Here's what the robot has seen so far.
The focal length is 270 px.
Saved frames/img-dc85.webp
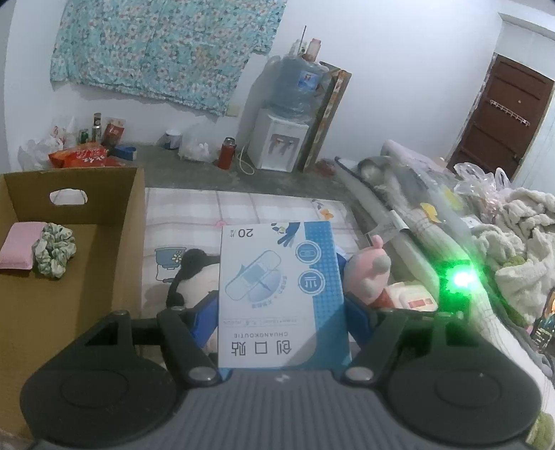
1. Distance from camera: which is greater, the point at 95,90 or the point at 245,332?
the point at 95,90
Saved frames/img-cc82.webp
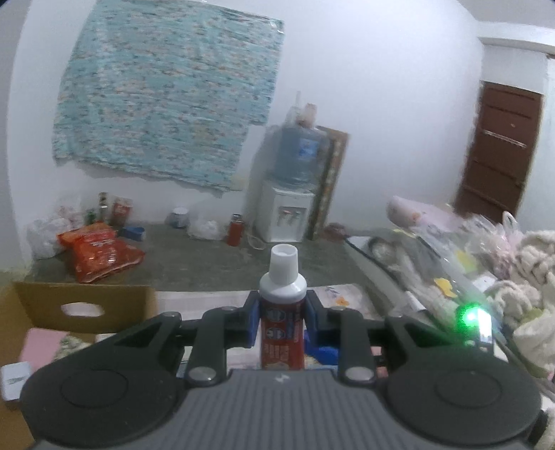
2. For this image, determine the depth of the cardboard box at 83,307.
33.9 centimetres
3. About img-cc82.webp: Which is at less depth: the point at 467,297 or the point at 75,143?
the point at 467,297
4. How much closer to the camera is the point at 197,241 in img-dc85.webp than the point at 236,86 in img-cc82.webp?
101.5 centimetres
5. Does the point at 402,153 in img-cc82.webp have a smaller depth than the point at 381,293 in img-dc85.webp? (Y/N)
N
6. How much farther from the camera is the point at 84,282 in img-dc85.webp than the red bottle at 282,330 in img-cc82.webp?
17.8 centimetres
